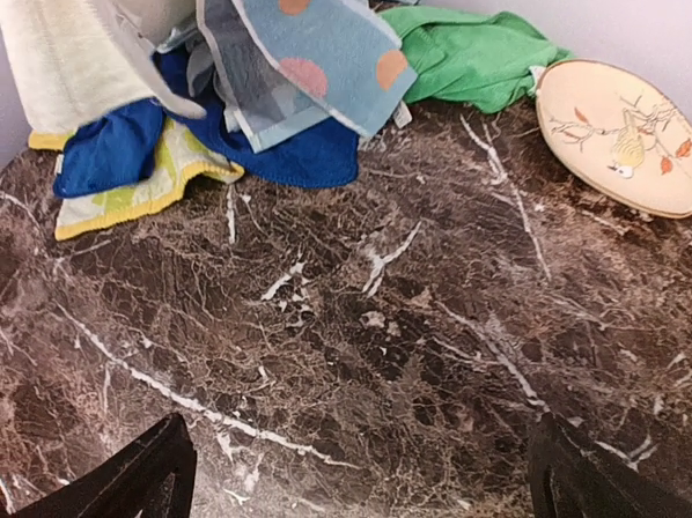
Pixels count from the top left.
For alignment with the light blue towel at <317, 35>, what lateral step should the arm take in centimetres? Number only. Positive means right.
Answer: -3.9
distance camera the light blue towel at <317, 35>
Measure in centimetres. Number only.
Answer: 32.1
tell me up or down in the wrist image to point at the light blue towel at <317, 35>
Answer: up
